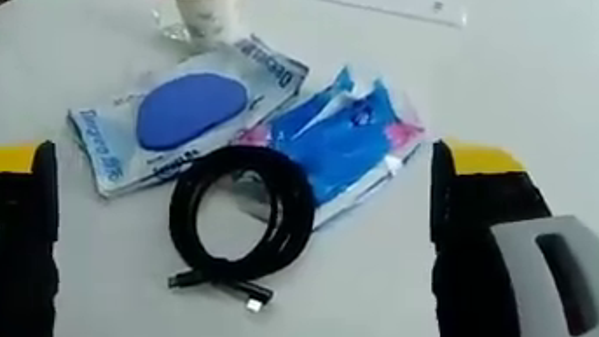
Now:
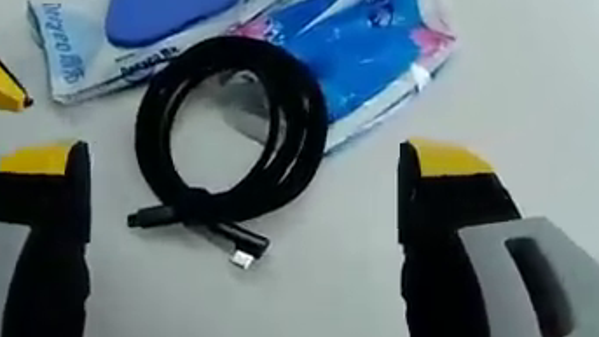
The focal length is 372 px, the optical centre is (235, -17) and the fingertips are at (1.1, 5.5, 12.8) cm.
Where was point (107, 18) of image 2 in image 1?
[137, 126]
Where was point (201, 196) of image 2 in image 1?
[222, 263]
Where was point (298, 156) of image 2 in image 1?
[291, 232]
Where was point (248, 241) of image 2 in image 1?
[258, 293]
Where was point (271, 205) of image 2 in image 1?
[273, 268]
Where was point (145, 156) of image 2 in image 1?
[177, 235]
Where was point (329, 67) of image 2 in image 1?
[317, 163]
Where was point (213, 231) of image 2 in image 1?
[232, 287]
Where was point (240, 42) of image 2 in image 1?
[246, 149]
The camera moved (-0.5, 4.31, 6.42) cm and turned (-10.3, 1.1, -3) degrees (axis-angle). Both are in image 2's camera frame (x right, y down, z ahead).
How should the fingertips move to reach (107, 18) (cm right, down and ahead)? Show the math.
Match in image 1: (137, 126)
Lens distortion: too large to triangulate
Depth by eye: about 28.2 cm
Right of the camera: about -10.2 cm
Down from the camera: about 2.8 cm
From the fingertips = (right, down, depth) - fingertips = (-10.2, 2.8, 28.2) - (1.1, 5.5, 12.8) = (-11.3, -2.7, 15.4) cm
Between the fingers? no
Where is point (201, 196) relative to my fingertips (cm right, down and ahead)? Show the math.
Match in image 1: (222, 263)
Lens distortion: too large to triangulate
Depth by eye: about 16.1 cm
Right of the camera: about -1.7 cm
Down from the camera: about 10.5 cm
From the fingertips = (right, down, depth) - fingertips = (-1.7, 10.5, 16.1) - (1.1, 5.5, 12.8) = (-2.8, 5.0, 3.3) cm
Between the fingers? no
